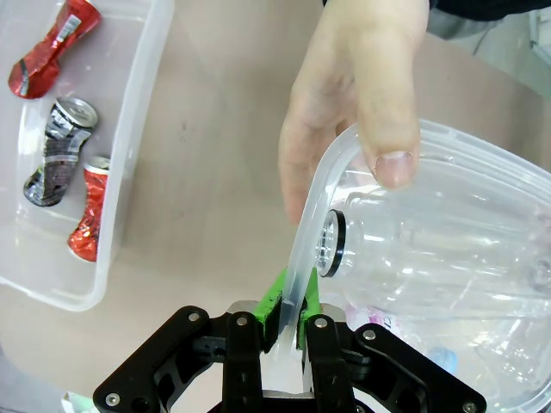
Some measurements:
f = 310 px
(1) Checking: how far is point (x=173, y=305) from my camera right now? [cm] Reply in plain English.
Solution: Relative to the camera, point (x=173, y=305) sits at a depth of 34.6 cm.
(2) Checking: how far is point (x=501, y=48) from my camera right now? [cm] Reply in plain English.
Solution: Relative to the camera, point (x=501, y=48) sits at a depth of 30.2 cm.
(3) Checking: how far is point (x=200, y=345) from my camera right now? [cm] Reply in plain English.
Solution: Relative to the camera, point (x=200, y=345) sits at a depth of 10.1 cm.
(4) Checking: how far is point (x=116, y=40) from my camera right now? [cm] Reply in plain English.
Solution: Relative to the camera, point (x=116, y=40) sits at a depth of 27.4 cm.
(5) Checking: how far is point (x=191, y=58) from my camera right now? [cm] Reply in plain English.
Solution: Relative to the camera, point (x=191, y=58) sits at a depth of 28.7 cm.
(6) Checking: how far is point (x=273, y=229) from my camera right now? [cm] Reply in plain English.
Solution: Relative to the camera, point (x=273, y=229) sits at a depth of 33.4 cm.
